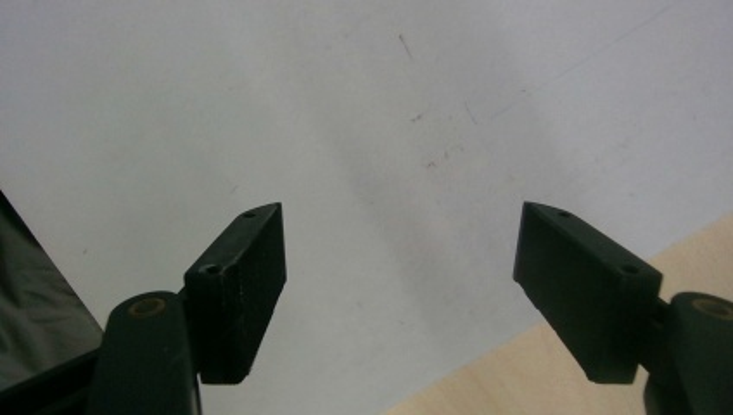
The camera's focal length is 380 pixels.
Q: The white sheet near (x=363, y=104) to the point at (x=429, y=134), how far?
A: 1.1cm
B: 4.0cm
C: 2.6cm
D: 1.7cm
A: B
Q: Depth estimate for the point at (x=481, y=376), please.
A: 14.9cm
B: 23.4cm
C: 9.5cm
A: B
Q: How far away does the white sheet near (x=363, y=104) sit from the point where this was shot?
A: 13.8cm
B: 31.7cm
C: 20.9cm
A: C
Q: How far is the point at (x=184, y=89) from me, looking through this camera?
A: 7.2cm
B: 12.2cm
C: 20.6cm
D: 4.3cm
A: C
Q: For this image, determine the depth of the point at (x=464, y=388).
A: 23.3cm
B: 13.8cm
C: 4.9cm
D: 8.2cm
A: A
Q: What's the as-the-crow-flies distance from the point at (x=481, y=376) to the point at (x=211, y=158)?
A: 43.9cm
B: 20.8cm
A: B
Q: How far is the point at (x=535, y=178) from the point at (x=184, y=89)?
A: 20.4cm
B: 32.2cm
A: A
